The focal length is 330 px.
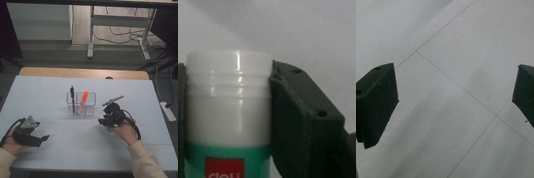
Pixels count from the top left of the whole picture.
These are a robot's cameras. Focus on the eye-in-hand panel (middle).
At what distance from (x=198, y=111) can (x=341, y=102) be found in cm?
9.3

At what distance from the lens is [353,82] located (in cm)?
16.2

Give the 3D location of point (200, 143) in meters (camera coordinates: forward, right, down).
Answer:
(0.077, -0.016, 0.013)

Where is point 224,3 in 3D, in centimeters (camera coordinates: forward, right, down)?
(16.5, -2.1, -4.3)

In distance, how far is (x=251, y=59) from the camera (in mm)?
83

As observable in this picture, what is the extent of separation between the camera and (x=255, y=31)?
163 millimetres

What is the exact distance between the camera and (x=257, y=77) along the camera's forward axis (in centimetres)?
8.3

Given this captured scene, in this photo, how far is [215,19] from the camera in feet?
0.533

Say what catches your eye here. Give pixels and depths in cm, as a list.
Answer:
- glue stick [227, 164]: 7.5 cm

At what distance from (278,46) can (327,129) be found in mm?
93

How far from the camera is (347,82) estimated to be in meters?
0.162

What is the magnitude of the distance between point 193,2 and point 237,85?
0.098 meters

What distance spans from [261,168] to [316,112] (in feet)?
0.062

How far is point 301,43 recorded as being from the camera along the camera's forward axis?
16.3 centimetres

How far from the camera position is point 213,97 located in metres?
0.079
